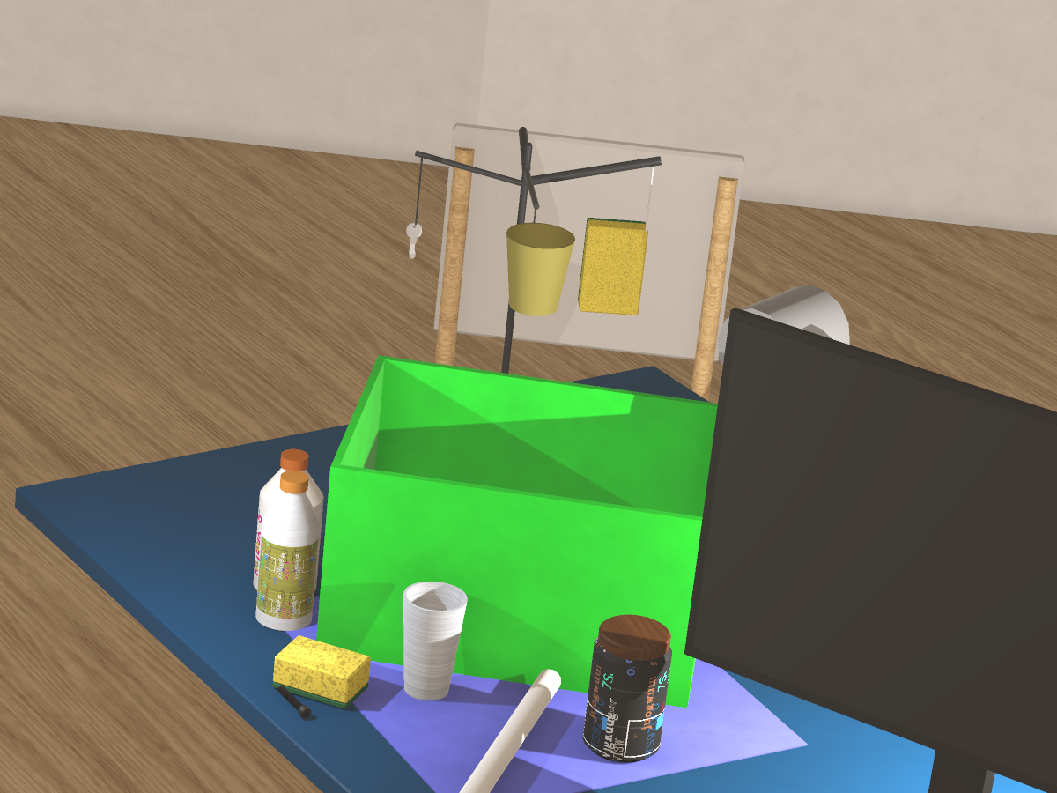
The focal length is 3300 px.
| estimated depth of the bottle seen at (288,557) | 3.5 metres. |
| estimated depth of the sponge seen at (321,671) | 3.4 metres. |
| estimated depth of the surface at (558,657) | 3.5 metres. |
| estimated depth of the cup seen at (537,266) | 3.7 metres. |
